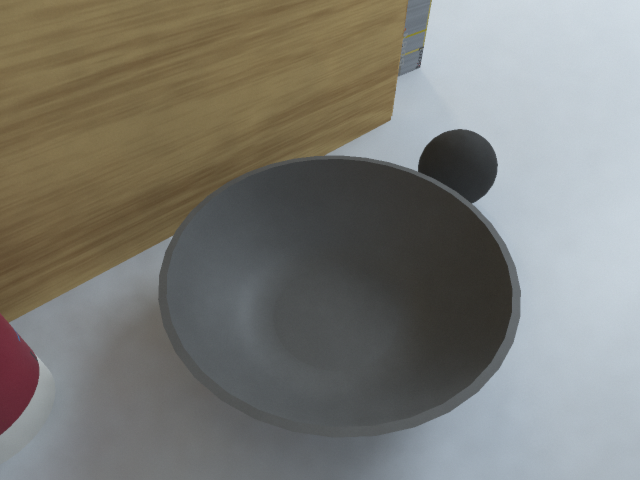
The distance from the camera to the bowl near (339,296) is 21.3 cm.
The distance from the camera to the spot at (357,351) is 19.3 cm.
The distance from the camera to the spot at (356,197) is 23.1 cm.
The distance from the camera to the ball near (461,163) is 23.3 cm.
The distance from the camera to the spot at (539,239) is 24.6 cm.
